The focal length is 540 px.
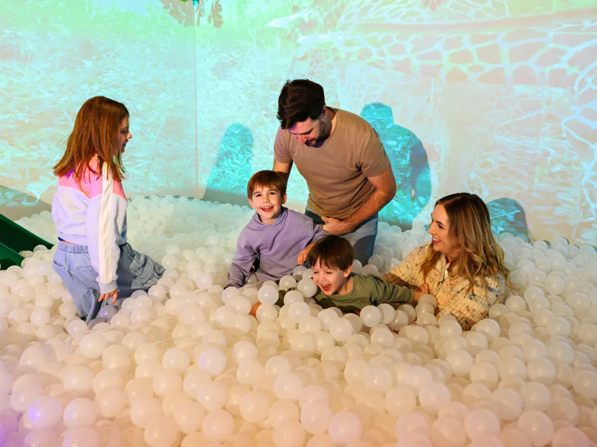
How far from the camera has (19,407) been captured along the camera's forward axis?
1588mm

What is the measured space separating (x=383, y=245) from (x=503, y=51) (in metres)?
1.27

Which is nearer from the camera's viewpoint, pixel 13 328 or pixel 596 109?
pixel 13 328

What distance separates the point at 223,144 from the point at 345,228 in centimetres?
213

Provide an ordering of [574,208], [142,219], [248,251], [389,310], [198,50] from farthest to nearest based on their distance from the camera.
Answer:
[198,50] → [142,219] → [574,208] → [248,251] → [389,310]

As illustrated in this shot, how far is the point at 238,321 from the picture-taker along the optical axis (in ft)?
6.43

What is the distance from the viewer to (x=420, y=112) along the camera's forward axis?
333 centimetres

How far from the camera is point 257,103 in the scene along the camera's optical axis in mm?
4048

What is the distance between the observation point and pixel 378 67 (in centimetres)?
343

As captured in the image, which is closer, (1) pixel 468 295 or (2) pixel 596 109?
(1) pixel 468 295

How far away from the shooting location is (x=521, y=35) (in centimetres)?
288

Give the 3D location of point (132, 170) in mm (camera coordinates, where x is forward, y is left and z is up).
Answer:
(4135, 1264, 404)

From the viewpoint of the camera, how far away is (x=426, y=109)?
3.30 meters

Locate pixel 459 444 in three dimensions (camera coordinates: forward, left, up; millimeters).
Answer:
(1413, -425, -586)

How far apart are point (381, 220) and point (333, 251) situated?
1655 mm

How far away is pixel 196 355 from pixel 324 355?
42 centimetres

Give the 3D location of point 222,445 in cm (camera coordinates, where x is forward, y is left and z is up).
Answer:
(144, 20, -59)

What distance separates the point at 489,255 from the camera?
2093mm

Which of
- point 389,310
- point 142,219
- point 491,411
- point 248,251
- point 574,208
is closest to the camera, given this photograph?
point 491,411

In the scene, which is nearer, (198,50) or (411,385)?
(411,385)

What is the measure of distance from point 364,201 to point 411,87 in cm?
111

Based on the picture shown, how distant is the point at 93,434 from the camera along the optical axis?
1444mm

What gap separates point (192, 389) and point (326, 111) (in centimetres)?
127
